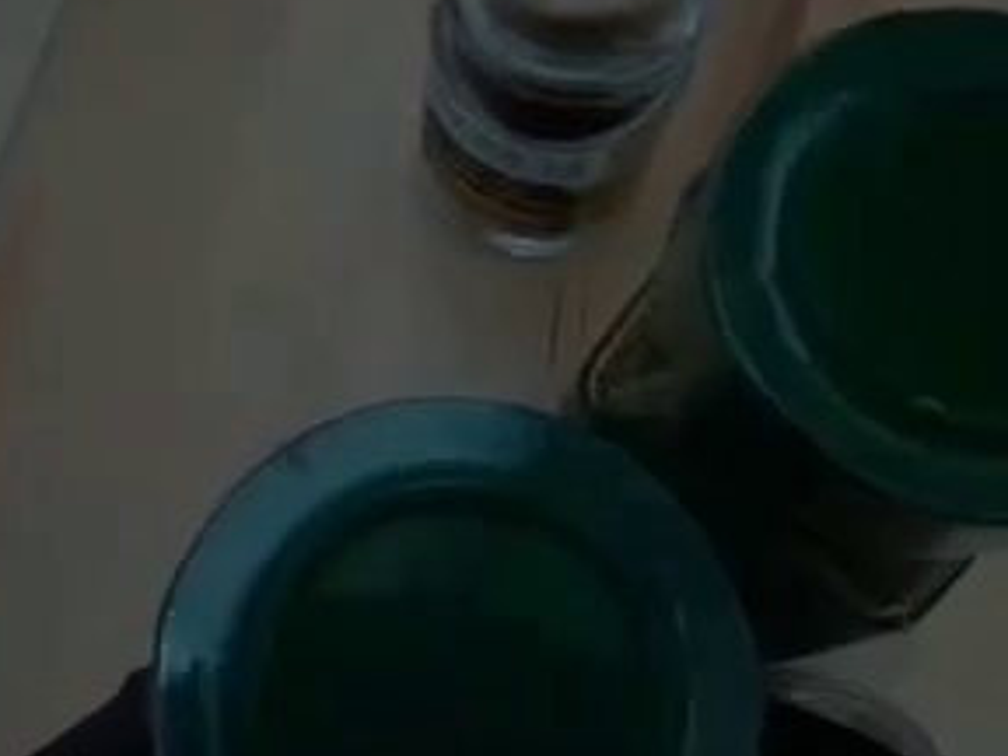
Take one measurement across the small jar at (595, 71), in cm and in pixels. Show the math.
Real size ≈ 3.9 cm
Opposite edges: (430, 57), (692, 80)
Size in pixels = √((692 − 430)² + (80 − 57)²) = 263 px
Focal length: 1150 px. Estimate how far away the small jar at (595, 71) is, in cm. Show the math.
Depth = focal length × real size ÷ size in pixels = 1150 × 3.9 ÷ 263 = 17.1 cm
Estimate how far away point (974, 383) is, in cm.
8.9
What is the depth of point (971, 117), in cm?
9.4
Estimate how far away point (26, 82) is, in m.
0.21
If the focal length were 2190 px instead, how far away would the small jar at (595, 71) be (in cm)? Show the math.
Depth = focal length × real size ÷ size in pixels = 2190 × 3.9 ÷ 263 = 32.5 cm
